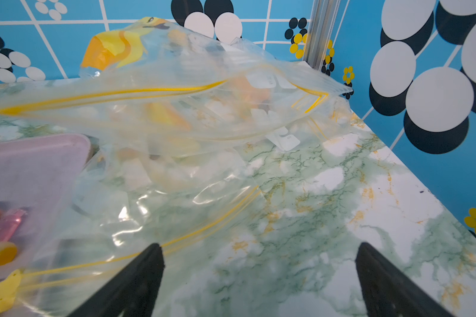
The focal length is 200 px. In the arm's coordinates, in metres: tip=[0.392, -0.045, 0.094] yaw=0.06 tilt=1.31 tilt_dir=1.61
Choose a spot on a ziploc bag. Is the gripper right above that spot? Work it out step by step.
Ziploc bag: at (142, 199)
Going straight down, the gripper lands at: (247, 299)
Error right in the picture ~ -0.106 m
Error up in the picture ~ 0.071 m
Picture right, in the arm's axes = (cos(yaw), sin(yaw)) = (cos(0.06), sin(0.06)) = (0.998, 0.060)
Picture up, in the arm's axes = (-sin(yaw), cos(yaw)) = (-0.060, 0.998)
Move = error right * picture right + error up * picture up = -0.106 * (0.998, 0.060) + 0.071 * (-0.060, 0.998) = (-0.110, 0.064) m
New position = tip + move = (0.392, -0.045) + (-0.110, 0.064) = (0.282, 0.019) m
Distance to move = sqrt((-0.110)**2 + 0.064**2) = 0.127 m
Lined up (within 0.02 m)? 0.127 >= 0.02, so no
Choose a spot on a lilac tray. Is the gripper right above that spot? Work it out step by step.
Lilac tray: at (21, 173)
Going straight down, the gripper lands at: (247, 299)
Error right in the picture ~ -0.233 m
Error up in the picture ~ 0.090 m
Picture right, in the arm's axes = (cos(yaw), sin(yaw)) = (cos(0.06), sin(0.06)) = (0.998, 0.060)
Picture up, in the arm's axes = (-sin(yaw), cos(yaw)) = (-0.060, 0.998)
Move = error right * picture right + error up * picture up = -0.233 * (0.998, 0.060) + 0.090 * (-0.060, 0.998) = (-0.238, 0.076) m
New position = tip + move = (0.392, -0.045) + (-0.238, 0.076) = (0.154, 0.031) m
Distance to move = sqrt((-0.238)**2 + 0.076**2) = 0.250 m
Lined up (within 0.02 m)? 0.250 >= 0.02, so no
